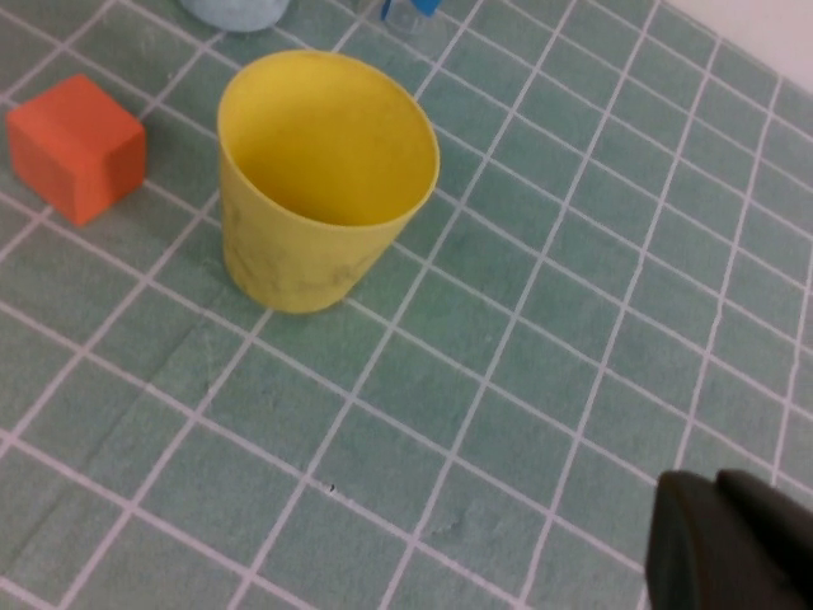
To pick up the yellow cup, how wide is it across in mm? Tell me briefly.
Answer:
Best guess: 78 millimetres.
